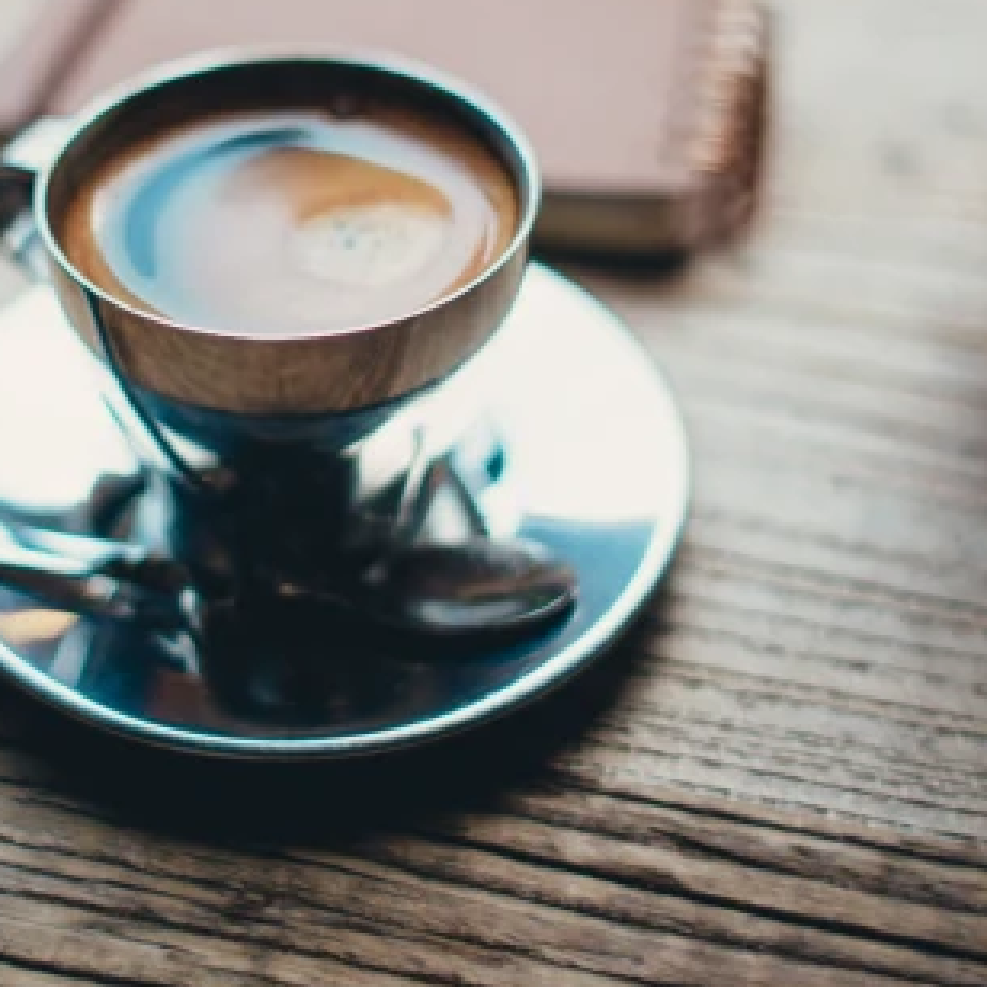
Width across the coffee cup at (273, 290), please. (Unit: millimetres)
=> 77 mm
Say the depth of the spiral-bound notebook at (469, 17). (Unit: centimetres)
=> 42.3 cm
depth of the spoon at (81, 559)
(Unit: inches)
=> 12.1 in
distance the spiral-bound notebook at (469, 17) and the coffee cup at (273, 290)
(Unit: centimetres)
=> 12.7 cm
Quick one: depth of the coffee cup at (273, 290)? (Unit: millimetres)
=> 314 mm
